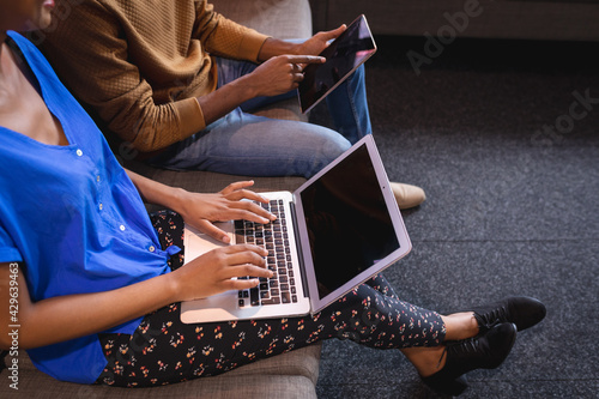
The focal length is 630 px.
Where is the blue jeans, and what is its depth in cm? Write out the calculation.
Pixel: (271, 135)
Edges: (151, 159), (369, 116)
Size in pixels = √((369 - 151)² + (159 - 116)²) = 222 px
Real size ≈ 55.0 cm
Depth = focal length × real size / size in pixels = 630 × 55.0 / 222 = 156.1 cm
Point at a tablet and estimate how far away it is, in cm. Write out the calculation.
Pixel: (337, 64)
Edges: (300, 104), (368, 26)
Size in pixels = √((368 - 300)² + (104 - 26)²) = 103 px
Real size ≈ 25.4 cm
Depth = focal length × real size / size in pixels = 630 × 25.4 / 103 = 155.4 cm
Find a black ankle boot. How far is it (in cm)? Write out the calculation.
Pixel: (472, 358)
Edges: (430, 387), (515, 327)
Size in pixels = √((515 - 430)² + (387 - 327)²) = 104 px
Real size ≈ 24.4 cm
Depth = focal length × real size / size in pixels = 630 × 24.4 / 104 = 147.8 cm
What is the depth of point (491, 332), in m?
1.505
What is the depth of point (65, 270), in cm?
111.8
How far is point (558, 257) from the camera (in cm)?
186.6
